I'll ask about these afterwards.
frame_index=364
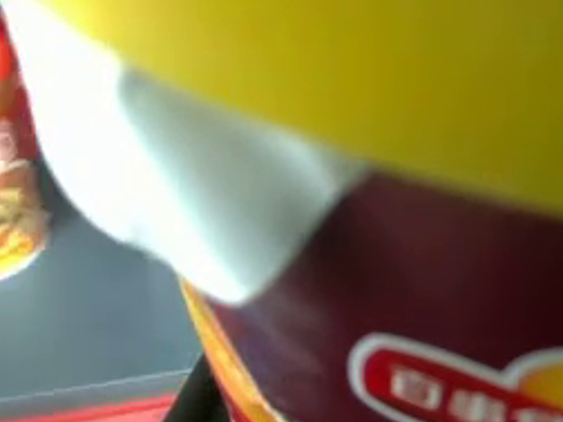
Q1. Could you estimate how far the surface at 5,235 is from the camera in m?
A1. About 0.380 m

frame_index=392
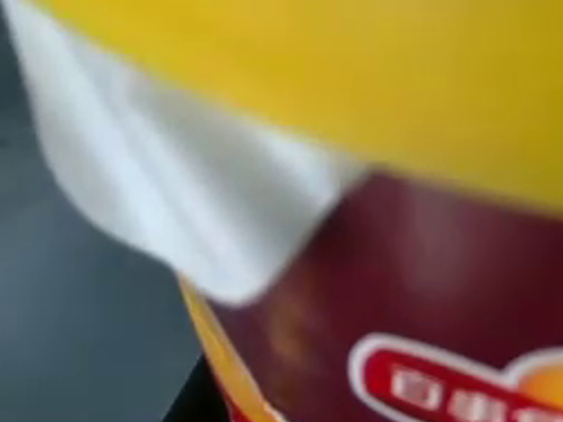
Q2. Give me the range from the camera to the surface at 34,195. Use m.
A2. About 0.386 m

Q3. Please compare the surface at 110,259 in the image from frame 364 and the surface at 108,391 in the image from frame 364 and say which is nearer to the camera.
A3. The surface at 108,391 in the image from frame 364

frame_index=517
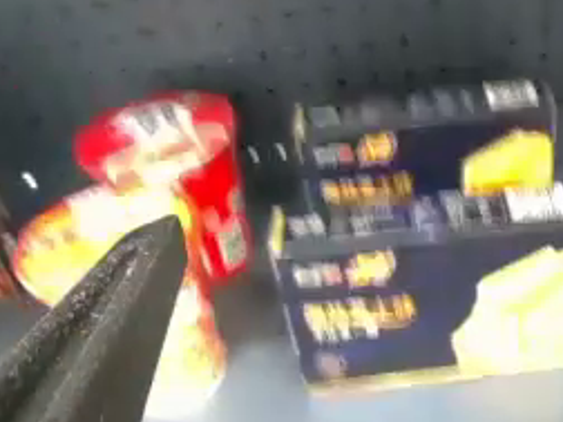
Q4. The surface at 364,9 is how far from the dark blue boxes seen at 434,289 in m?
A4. About 0.216 m

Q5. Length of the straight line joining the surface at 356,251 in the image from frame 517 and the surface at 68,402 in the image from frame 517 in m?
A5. About 0.264 m

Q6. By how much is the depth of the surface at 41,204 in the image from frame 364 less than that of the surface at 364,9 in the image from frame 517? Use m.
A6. 0.091 m

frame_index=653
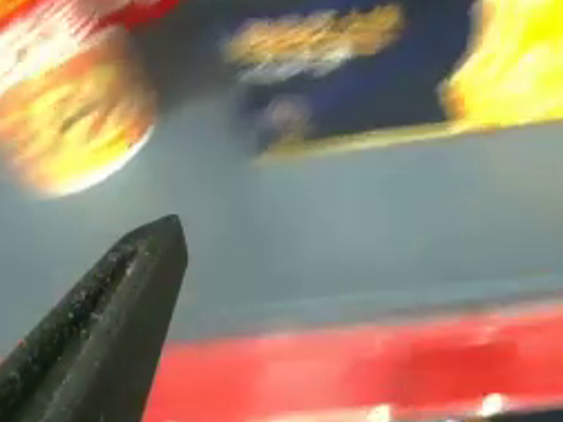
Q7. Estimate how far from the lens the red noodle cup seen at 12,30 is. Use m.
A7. About 0.277 m

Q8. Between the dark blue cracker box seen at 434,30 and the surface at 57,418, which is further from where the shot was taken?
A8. The dark blue cracker box seen at 434,30

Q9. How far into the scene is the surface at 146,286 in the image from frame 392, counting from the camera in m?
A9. About 0.360 m

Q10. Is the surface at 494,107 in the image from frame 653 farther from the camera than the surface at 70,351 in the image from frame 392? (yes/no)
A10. No

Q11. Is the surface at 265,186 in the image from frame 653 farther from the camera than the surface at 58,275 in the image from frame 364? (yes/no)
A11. No

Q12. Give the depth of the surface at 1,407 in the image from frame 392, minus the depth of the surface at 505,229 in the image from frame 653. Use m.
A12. 0.061 m

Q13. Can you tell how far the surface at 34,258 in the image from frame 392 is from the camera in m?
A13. About 0.369 m

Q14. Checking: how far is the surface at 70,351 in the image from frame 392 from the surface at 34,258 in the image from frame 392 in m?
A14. About 0.055 m

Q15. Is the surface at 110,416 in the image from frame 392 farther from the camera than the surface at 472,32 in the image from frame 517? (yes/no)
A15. No

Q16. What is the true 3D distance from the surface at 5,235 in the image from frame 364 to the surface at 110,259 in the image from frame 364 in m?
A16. About 0.049 m

